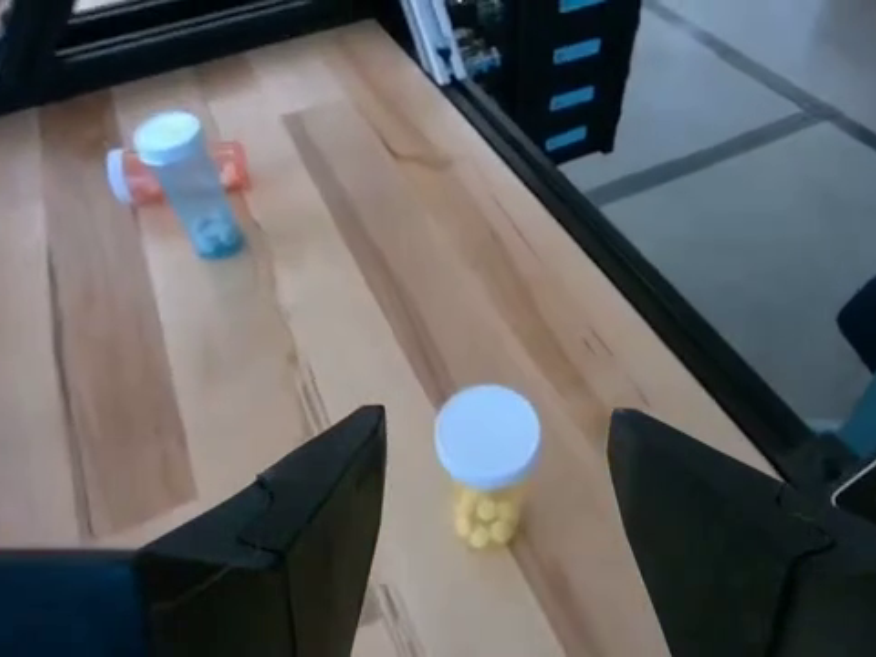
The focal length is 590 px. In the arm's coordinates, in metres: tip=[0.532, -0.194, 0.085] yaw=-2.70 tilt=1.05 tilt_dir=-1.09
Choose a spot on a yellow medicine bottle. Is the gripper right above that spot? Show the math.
Yellow medicine bottle: pixel (488, 484)
Where the gripper would land: (507, 593)
Offset right in the image ≈ -0.004 m
Offset up in the image ≈ 0.008 m
Image right, in the arm's axes = (cos(yaw), sin(yaw)) = (cos(-2.70), sin(-2.70)) = (-0.904, -0.427)
Image up, in the arm's axes = (-sin(yaw), cos(yaw)) = (0.427, -0.904)
Move = offset right · image right + offset up · image up = -0.004 · (-0.904, -0.427) + 0.008 · (0.427, -0.904) = (0.007, -0.006) m
New position = tip + move = (0.532, -0.194) + (0.007, -0.006) = (0.539, -0.200) m
Distance to move = √(0.007² + (-0.006)²) = 0.009 m
Lined up (within 0.02 m)? 0.009 < 0.02, so yes
